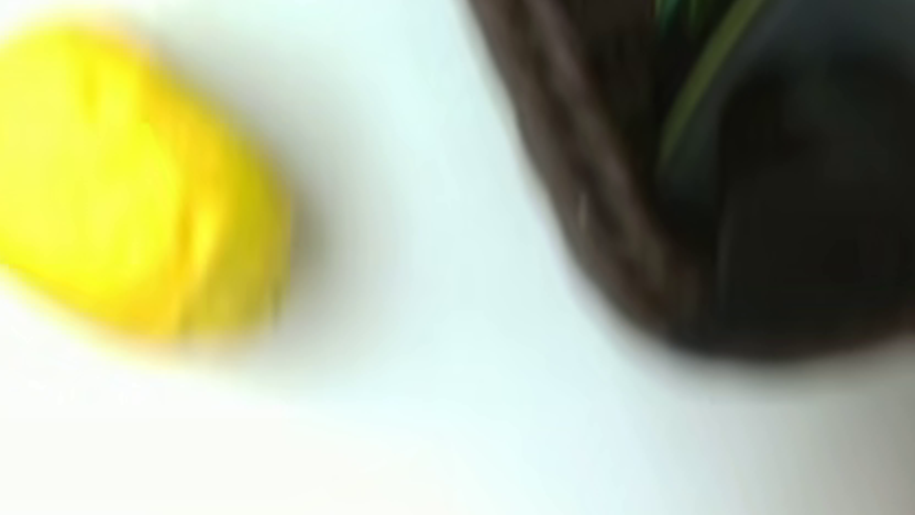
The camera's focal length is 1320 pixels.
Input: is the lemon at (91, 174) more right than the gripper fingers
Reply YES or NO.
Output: NO
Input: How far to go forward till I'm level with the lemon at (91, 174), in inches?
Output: 5.1 inches
